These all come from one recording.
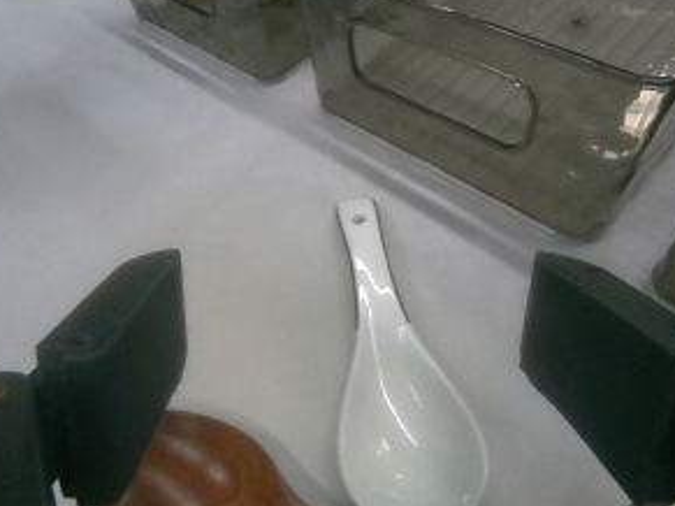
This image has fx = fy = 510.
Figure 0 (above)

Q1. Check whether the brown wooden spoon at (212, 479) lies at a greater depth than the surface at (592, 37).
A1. No

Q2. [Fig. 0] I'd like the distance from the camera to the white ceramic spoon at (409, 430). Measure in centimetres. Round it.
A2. 16

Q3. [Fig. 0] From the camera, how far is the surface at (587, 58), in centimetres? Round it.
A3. 15

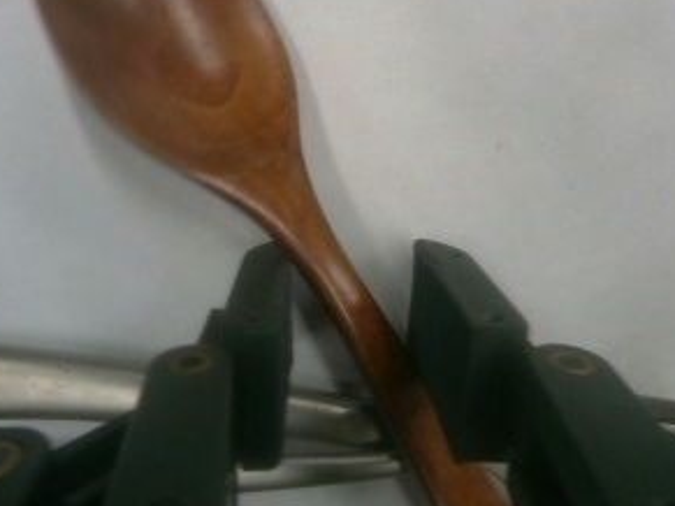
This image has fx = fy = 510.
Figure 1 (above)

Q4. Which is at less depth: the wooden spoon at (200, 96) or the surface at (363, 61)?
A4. wooden spoon at (200, 96)

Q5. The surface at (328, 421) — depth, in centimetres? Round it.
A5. 9

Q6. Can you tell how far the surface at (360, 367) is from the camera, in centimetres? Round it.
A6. 9

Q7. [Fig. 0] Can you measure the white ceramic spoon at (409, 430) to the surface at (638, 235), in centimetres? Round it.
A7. 12

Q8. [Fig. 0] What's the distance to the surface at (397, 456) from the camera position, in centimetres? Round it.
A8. 15

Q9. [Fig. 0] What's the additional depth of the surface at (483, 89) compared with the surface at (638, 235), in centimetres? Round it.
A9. 5

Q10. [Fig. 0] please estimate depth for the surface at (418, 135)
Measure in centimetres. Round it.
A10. 22

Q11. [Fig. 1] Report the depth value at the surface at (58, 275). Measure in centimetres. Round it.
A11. 11

